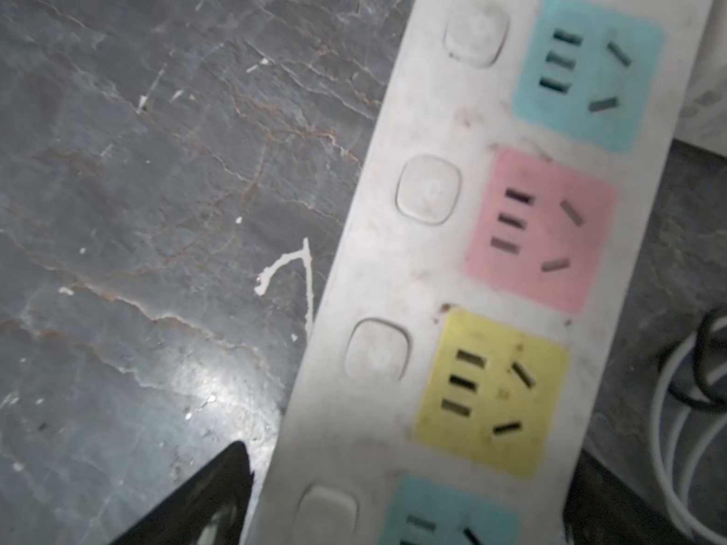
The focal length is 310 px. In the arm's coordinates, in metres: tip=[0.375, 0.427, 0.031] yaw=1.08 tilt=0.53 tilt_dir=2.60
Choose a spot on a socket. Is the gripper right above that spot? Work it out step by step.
Socket: at (593, 51)
Going straight down, the gripper lands at: (402, 456)
Gap right in the picture: about 0.052 m
Gap up in the picture: about 0.106 m
Picture right, in the arm's axes = (cos(yaw), sin(yaw)) = (cos(1.08), sin(1.08)) = (0.471, 0.882)
Picture up, in the arm's axes = (-sin(yaw), cos(yaw)) = (-0.882, 0.471)
Move = gap right * picture right + gap up * picture up = 0.052 * (0.471, 0.882) + 0.106 * (-0.882, 0.471) = (-0.069, 0.096) m
Goal = tip + move = (0.375, 0.427) + (-0.069, 0.096) = (0.306, 0.523) m
Length of the move = sqrt((-0.069)^2 + 0.096^2) = 0.118 m
Lined up (within 0.02 m)? 0.118 >= 0.02, so no
